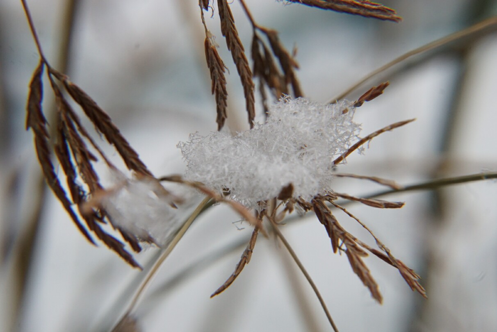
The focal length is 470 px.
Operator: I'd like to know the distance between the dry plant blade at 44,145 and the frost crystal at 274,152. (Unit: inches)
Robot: 0.9 inches or so.
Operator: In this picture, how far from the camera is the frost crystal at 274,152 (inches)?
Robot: Close to 1.9 inches.
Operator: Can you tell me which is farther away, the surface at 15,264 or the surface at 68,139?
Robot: The more distant is the surface at 15,264.
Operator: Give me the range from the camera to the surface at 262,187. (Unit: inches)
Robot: I'd estimate 1.8 inches.
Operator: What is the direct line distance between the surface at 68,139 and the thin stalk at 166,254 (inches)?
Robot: 0.8 inches
